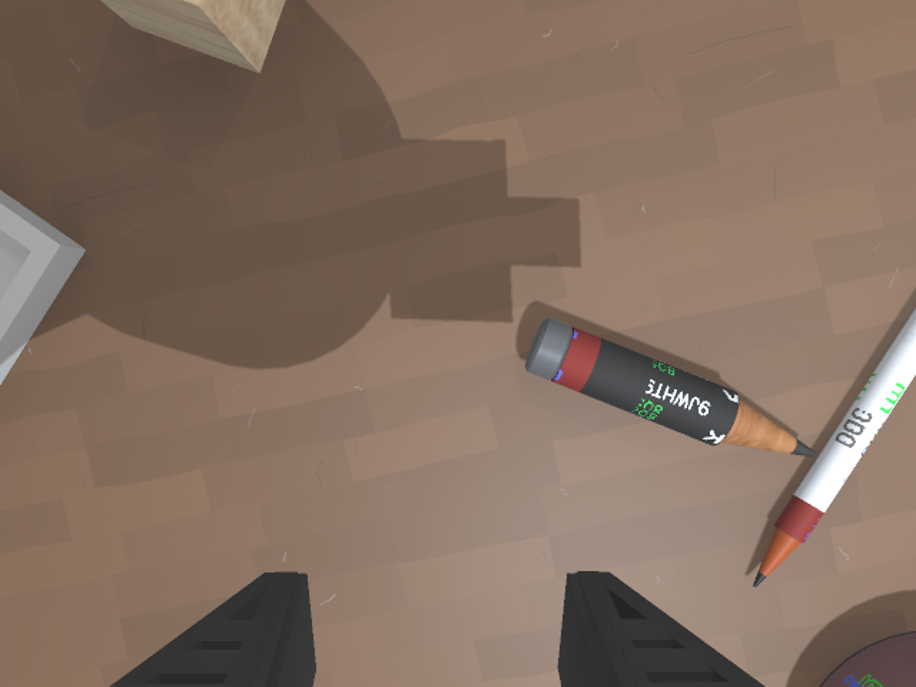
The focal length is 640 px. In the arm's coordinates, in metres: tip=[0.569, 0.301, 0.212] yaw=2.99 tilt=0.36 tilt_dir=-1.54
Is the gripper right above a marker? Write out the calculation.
Marker: pixel (653, 390)
Going straight down, the gripper lands at: (463, 444)
Error right in the picture ≈ 0.056 m
Error up in the picture ≈ 0.020 m
Picture right, in the arm's axes = (cos(yaw), sin(yaw)) = (cos(2.99), sin(2.99)) = (-0.989, 0.151)
Picture up, in the arm's axes = (-sin(yaw), cos(yaw)) = (-0.151, -0.989)
Move = error right × picture right + error up × picture up = 0.056 × (-0.989, 0.151) + 0.020 × (-0.151, -0.989) = (-0.058, -0.011) m
New position = tip + move = (0.569, 0.301) + (-0.058, -0.011) = (0.511, 0.290) m
Length of the move = √((-0.058)² + (-0.011)²) = 0.059 m
Lined up (within 0.02 m)? 0.059 ≥ 0.02, so no
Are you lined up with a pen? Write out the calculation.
Pen: pixel (886, 387)
Going straight down, the gripper lands at: (463, 444)
Error right in the picture ≈ 0.126 m
Error up in the picture ≈ 0.020 m
Picture right, in the arm's axes = (cos(yaw), sin(yaw)) = (cos(2.99), sin(2.99)) = (-0.989, 0.151)
Picture up, in the arm's axes = (-sin(yaw), cos(yaw)) = (-0.151, -0.989)
Move = error right × picture right + error up × picture up = 0.126 × (-0.989, 0.151) + 0.020 × (-0.151, -0.989) = (-0.128, -0.001) m
New position = tip + move = (0.569, 0.301) + (-0.128, -0.001) = (0.441, 0.300) m
Length of the move = √((-0.128)² + (-0.001)²) = 0.128 m
Lined up (within 0.02 m)? 0.128 ≥ 0.02, so no
